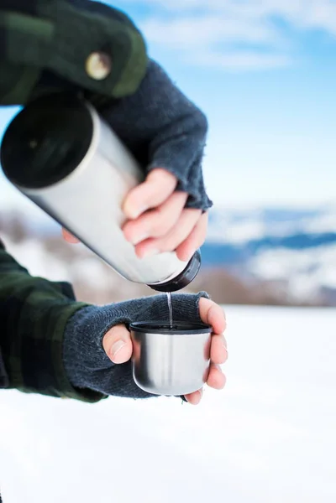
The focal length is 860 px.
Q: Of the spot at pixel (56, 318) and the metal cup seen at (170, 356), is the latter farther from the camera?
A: no
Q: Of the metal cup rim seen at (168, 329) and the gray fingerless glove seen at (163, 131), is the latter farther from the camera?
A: no
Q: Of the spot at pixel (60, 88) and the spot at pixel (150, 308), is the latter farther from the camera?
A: yes
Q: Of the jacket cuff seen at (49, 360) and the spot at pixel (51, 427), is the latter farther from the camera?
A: yes
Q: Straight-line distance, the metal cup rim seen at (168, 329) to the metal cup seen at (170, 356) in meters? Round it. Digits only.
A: 0.03
